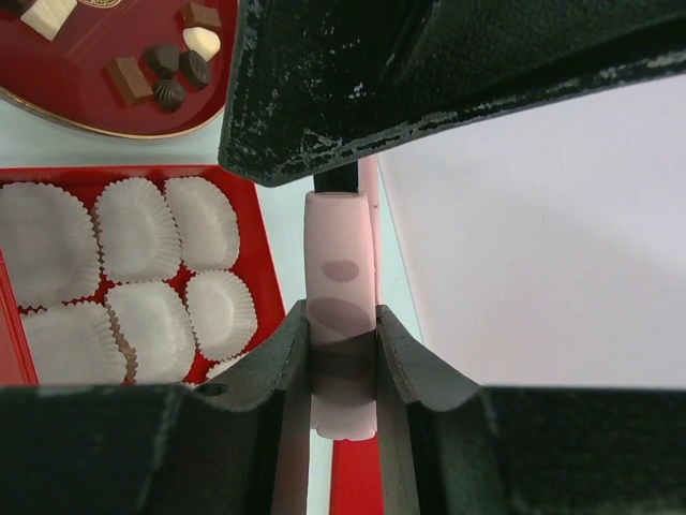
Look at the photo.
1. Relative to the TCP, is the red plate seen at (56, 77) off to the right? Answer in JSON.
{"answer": false}
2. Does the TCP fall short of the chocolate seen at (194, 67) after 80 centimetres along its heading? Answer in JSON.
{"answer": false}
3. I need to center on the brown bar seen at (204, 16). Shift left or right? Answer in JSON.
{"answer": "left"}
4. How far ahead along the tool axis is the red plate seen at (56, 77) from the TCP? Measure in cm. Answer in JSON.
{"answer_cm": 21.9}
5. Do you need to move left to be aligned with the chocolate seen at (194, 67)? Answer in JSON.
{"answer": true}
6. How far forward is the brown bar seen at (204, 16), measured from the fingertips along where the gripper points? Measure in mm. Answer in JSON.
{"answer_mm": 366}
